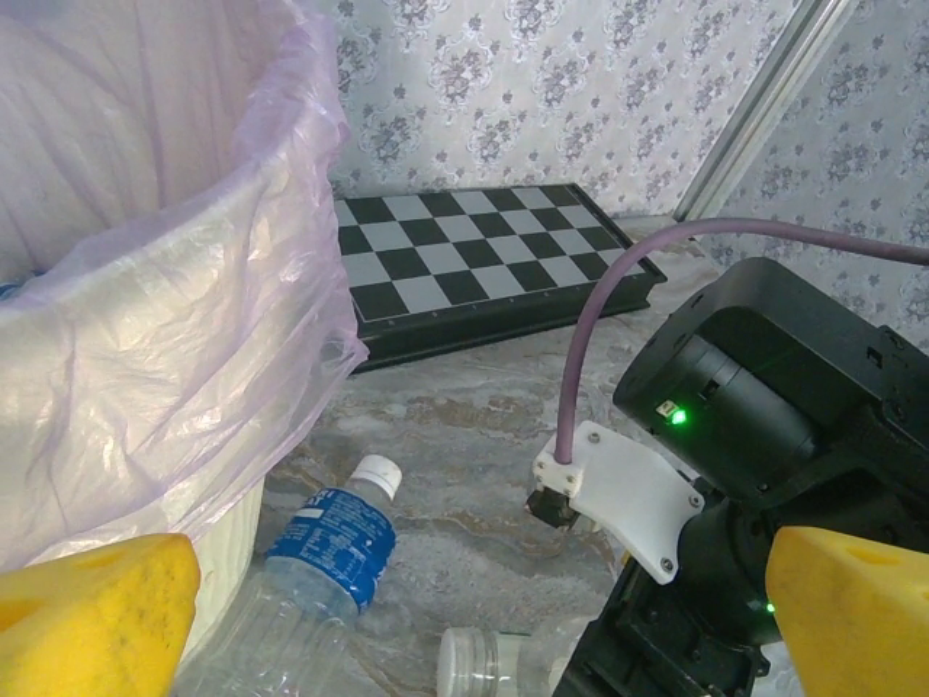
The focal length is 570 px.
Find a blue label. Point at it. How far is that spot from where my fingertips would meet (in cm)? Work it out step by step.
Where the fingertips would meet: at (479, 563), depth ≈ 9.3 cm
Blue label: at (337, 533), depth ≈ 30.8 cm
Forward = object depth - fingertip depth = 30.8 - 9.3 = 21.5 cm
Right of the fingertips ≈ -7.4 cm
Down from the fingertips ≈ 6.5 cm
Total distance = sqrt(forward^2 + right^2 + down^2) = sqrt(21.5^2 + (-7.4)^2 + 6.5^2) = 23.6 cm
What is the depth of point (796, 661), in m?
0.09
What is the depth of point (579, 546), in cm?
41.3
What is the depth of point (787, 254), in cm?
74.3
